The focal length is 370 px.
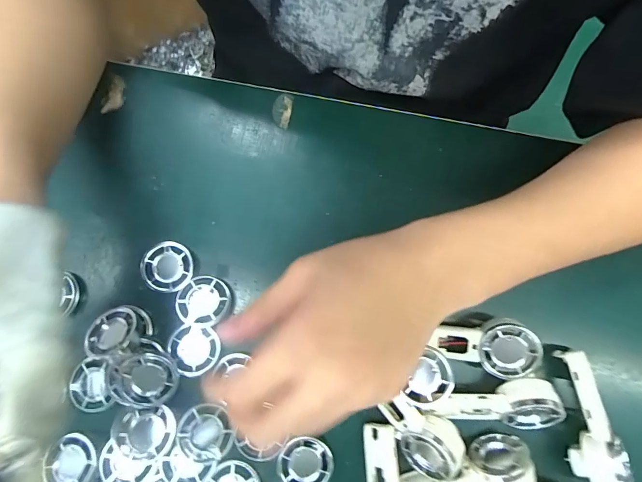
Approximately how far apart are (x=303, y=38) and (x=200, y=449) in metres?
0.306

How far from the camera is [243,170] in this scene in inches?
12.22

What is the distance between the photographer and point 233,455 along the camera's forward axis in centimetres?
26.9

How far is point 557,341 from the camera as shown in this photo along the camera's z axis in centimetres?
29.5

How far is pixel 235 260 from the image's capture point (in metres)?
0.298

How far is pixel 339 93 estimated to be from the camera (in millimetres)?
371

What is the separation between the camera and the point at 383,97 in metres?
0.360

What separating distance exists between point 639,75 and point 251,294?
29.7 centimetres

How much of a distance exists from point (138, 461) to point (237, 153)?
241 millimetres

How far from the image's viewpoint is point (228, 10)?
0.343 meters

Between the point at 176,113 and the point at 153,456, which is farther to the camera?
the point at 176,113

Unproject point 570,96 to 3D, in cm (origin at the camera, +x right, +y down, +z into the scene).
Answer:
(20.5, -11.9, 30.5)

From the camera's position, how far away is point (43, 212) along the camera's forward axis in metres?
0.190

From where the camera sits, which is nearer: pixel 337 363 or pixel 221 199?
pixel 337 363

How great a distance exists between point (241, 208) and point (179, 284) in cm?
7.7

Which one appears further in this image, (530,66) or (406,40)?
(530,66)

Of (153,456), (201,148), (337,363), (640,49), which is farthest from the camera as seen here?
(201,148)

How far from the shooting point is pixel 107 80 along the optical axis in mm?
319

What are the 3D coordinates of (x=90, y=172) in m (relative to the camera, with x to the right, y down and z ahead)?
(-0.195, -0.058, 0.313)

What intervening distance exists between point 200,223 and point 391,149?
0.173 m

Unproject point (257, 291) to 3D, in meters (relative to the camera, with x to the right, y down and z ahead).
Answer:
(-0.051, 0.040, 0.297)

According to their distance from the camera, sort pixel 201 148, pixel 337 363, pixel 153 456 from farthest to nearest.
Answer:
pixel 201 148 → pixel 153 456 → pixel 337 363

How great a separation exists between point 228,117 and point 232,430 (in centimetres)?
24.7
